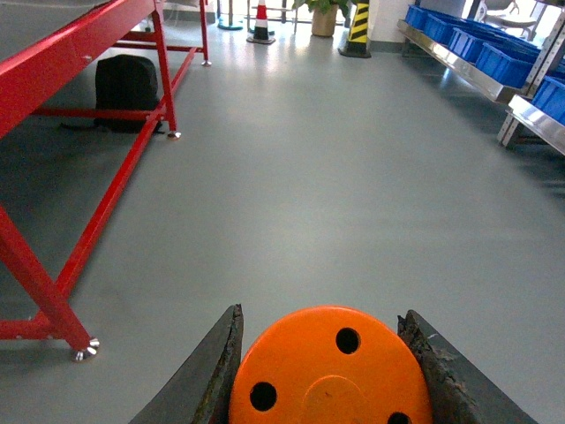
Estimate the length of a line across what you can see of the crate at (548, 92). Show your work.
Actual size: about 20.5 cm
Endpoints: (548, 77), (548, 114)
Size in the image = 114 - 77 = 37 px
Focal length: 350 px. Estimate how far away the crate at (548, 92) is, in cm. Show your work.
Depth = focal length * actual size / size in the image = 350 * 20.5 / 37 = 193.9 cm
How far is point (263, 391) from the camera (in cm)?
7.5
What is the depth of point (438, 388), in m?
0.072
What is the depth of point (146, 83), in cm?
202.1
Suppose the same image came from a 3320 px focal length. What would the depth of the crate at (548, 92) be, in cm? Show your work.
Depth = focal length * actual size / size in the image = 3320 * 20.5 / 37 = 1839.5 cm
